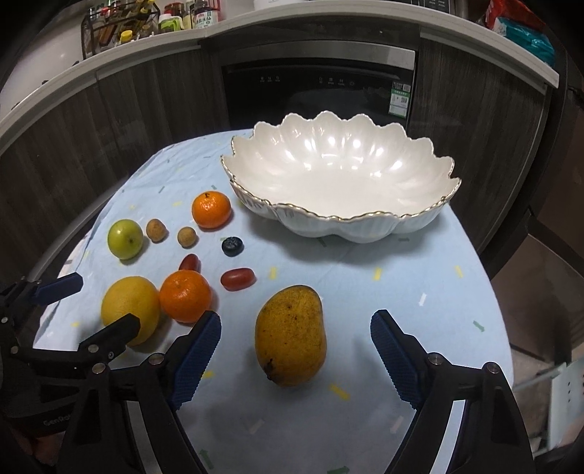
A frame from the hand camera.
| depth of the spot at pixel (183, 115) | 22.0 inches |
| the spot at pixel (196, 161) depth estimate | 14.6 inches |
| camera-to-spot at pixel (134, 178) distance | 13.5 inches |
| depth reading for the spot at pixel (422, 258) | 8.1 inches |
| depth at the spot at pixel (442, 305) | 6.7 inches |
| true distance the spot at pixel (317, 241) to the spot at pixel (196, 161) | 11.7 inches |
| camera-to-spot at pixel (317, 241) distance | 9.0 inches |
| camera range to the spot at pixel (129, 365) | 5.4 inches |
